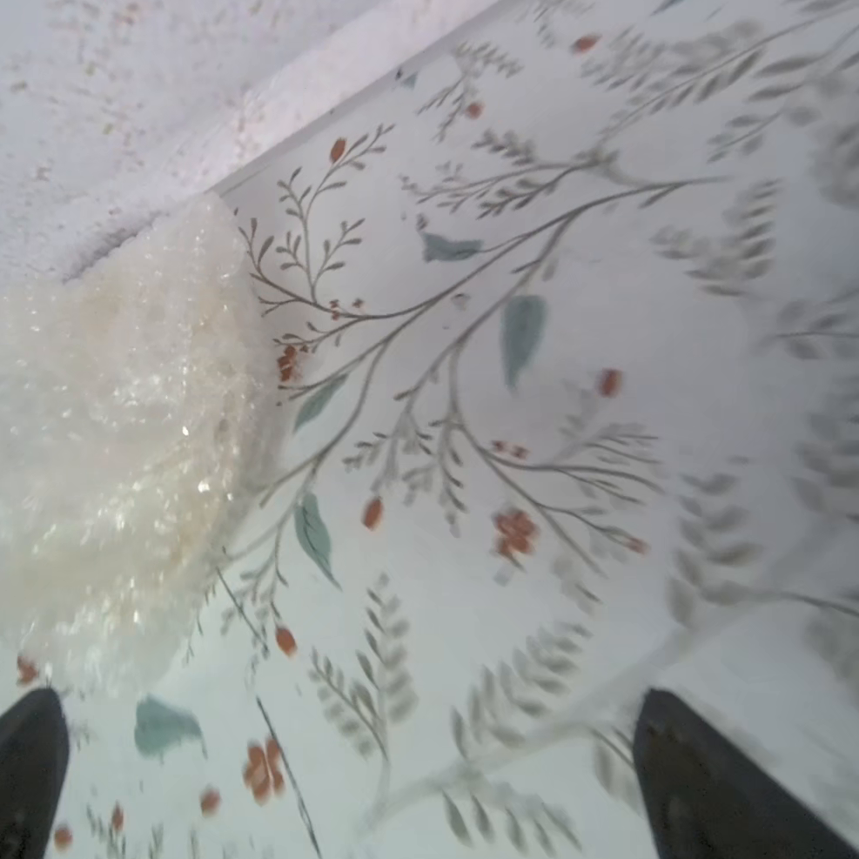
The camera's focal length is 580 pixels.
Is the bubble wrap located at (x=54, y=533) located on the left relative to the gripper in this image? yes
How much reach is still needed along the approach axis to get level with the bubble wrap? Projected onto the approach axis, the distance from the fingertips to the bubble wrap comes to 10.2 centimetres.
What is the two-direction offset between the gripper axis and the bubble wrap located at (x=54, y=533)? The sideways and vertical offset from the gripper's axis to the bubble wrap located at (x=54, y=533) is 10.8 centimetres to the left and 4.6 centimetres down.
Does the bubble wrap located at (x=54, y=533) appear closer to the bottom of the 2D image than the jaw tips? No.
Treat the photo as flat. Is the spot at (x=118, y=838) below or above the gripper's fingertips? The spot at (x=118, y=838) appears below the gripper's fingertips in the photo.
